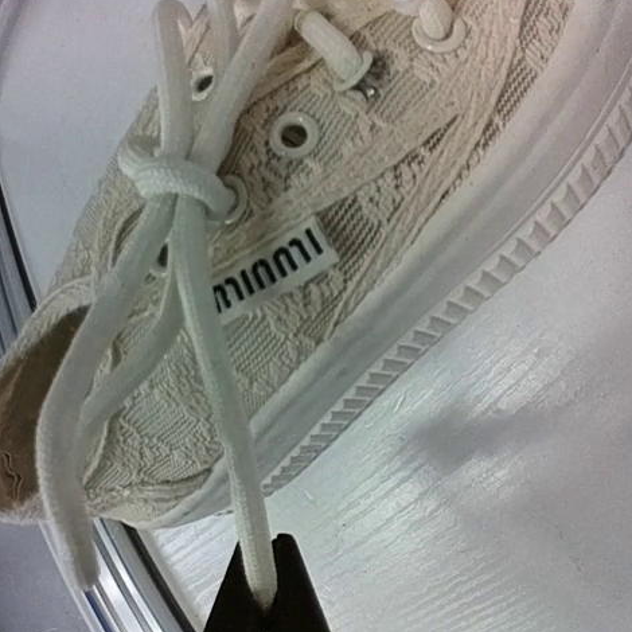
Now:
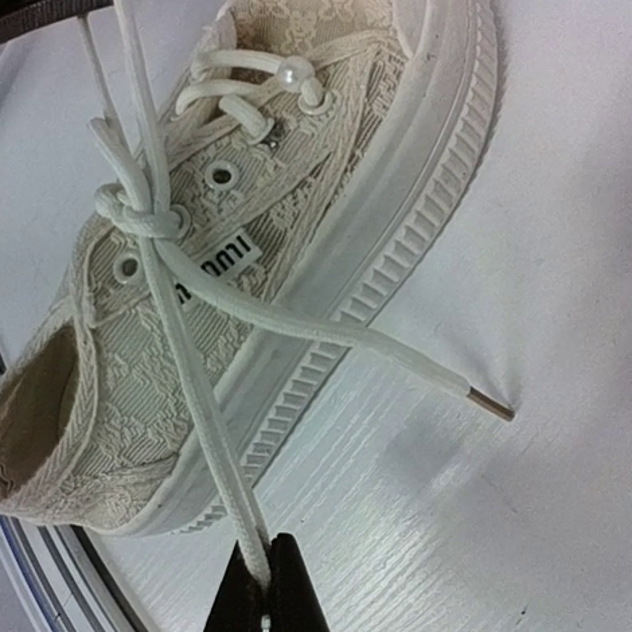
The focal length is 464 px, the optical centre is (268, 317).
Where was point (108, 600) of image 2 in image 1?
[129, 549]
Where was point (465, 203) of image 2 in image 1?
[604, 191]
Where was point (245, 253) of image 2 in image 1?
[314, 255]
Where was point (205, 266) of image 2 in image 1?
[256, 268]
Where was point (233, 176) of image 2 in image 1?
[309, 138]
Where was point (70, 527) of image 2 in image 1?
hidden
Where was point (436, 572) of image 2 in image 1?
[479, 607]
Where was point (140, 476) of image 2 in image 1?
[163, 493]
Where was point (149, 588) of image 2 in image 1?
[173, 546]
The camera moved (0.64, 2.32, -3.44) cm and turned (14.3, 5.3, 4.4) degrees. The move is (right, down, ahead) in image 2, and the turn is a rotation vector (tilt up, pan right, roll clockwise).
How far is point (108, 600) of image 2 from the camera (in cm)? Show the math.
In image 1: (129, 549)
Lens distortion: too large to triangulate
Depth ≈ 19.7 cm
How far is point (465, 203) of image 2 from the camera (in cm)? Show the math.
In image 1: (604, 191)
Lens distortion: too large to triangulate
Depth ≈ 13.0 cm
